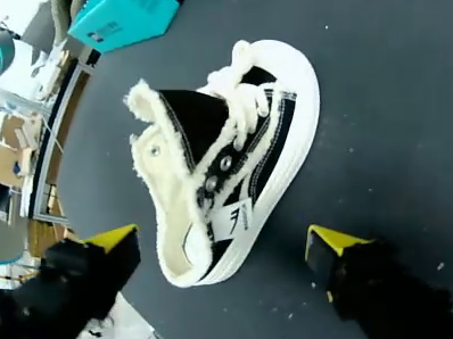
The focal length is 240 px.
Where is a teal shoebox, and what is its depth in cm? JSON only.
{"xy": [132, 6], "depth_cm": 38.2}
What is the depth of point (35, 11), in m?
2.08
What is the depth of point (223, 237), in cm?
18.3
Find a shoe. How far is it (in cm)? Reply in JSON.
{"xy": [221, 151], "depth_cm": 15.9}
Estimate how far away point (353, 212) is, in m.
0.17
